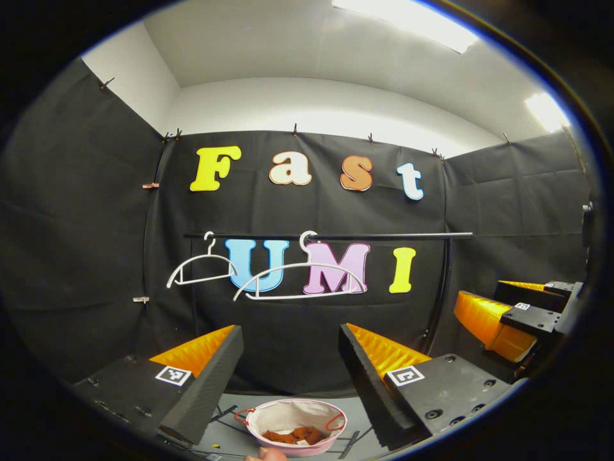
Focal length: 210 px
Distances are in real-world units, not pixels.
- How far is the spot at pixel (x=242, y=238) from the spot at pixel (x=452, y=186)? A rough figure will do.
- 1291 mm
- Camera-to-spot at pixel (x=452, y=186) range? A rough figure will do.
- 1064 mm
- From the camera, how far is the spot at pixel (x=411, y=208)? A rough figure will do.
- 1124 mm
- Not the pixel distance, the real one: how far is the spot at pixel (x=391, y=152) from the spot at pixel (x=411, y=208)? A rough figure will do.
- 426 mm
